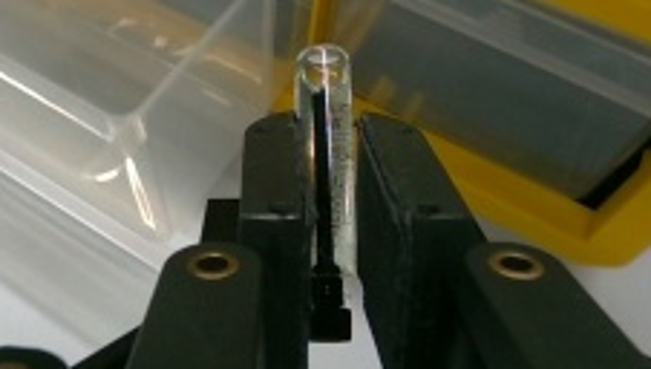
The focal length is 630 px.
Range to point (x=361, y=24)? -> 0.223 m
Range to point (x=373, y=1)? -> 0.213 m
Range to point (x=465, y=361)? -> 0.077 m
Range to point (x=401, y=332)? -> 0.082 m
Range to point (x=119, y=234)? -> 0.240 m
